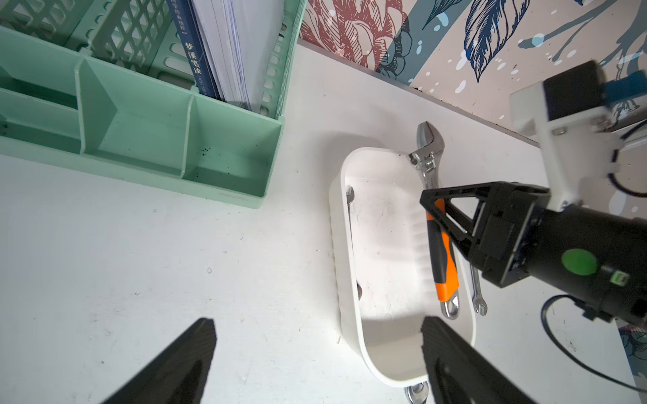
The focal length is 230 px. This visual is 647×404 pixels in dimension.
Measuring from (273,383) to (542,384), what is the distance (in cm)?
45.4

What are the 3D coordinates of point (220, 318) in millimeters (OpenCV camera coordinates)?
(-105, 121, 241)

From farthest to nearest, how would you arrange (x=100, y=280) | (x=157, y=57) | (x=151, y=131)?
(x=157, y=57)
(x=151, y=131)
(x=100, y=280)

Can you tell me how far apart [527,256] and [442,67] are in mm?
458

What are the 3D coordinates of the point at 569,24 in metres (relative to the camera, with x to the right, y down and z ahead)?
(0.454, -0.294, 0.412)

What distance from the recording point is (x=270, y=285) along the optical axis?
0.268 m

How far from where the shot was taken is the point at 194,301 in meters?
0.237

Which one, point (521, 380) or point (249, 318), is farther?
point (521, 380)

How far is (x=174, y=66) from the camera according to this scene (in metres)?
0.297

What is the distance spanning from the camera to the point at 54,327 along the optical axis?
0.196m

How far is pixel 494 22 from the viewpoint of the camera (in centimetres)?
41.2

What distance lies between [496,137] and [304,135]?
19.54 inches

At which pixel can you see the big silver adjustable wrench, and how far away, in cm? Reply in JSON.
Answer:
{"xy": [442, 258], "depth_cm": 23.6}

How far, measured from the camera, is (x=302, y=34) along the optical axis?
16.88 inches

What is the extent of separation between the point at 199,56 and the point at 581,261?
287 mm

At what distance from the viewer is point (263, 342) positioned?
0.817ft

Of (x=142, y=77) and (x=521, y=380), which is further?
(x=521, y=380)

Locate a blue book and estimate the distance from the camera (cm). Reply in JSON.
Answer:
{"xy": [191, 53], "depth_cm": 17.3}

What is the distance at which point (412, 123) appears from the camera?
1.473 feet
